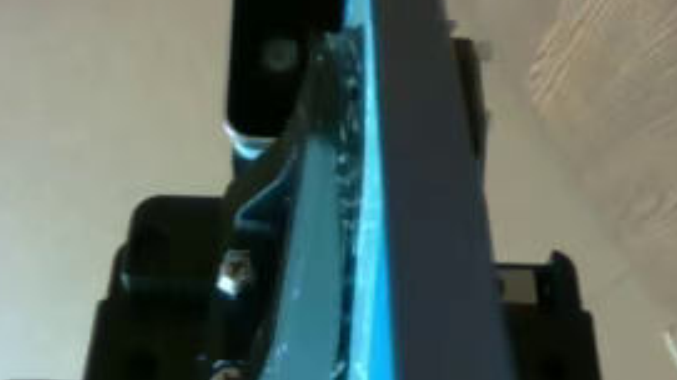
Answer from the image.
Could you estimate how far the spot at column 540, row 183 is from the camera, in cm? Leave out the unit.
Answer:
86.7
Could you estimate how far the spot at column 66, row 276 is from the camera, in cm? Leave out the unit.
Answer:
87.5
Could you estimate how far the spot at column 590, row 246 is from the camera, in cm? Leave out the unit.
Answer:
86.1
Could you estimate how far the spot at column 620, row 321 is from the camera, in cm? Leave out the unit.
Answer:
85.0
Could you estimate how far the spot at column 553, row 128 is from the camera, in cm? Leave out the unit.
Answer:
81.6
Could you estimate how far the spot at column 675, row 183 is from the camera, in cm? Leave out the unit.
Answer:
58.3
